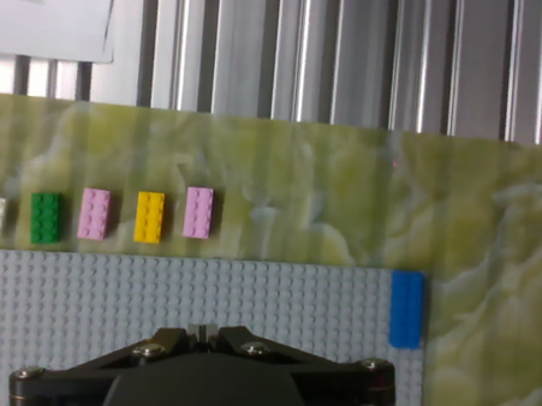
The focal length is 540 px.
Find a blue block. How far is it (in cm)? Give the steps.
Pixel: (406, 308)
Edges: (404, 347), (408, 271)
Apparent size = √((408 − 404)² + (347 − 271)²) = 76 px
Physical size ≈ 4.7 cm
Distance = focal length × physical size ÷ apparent size = 540 × 4.7 ÷ 76 = 33.4 cm
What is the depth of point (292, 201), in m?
0.356
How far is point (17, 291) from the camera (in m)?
0.350
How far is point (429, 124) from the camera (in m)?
0.360
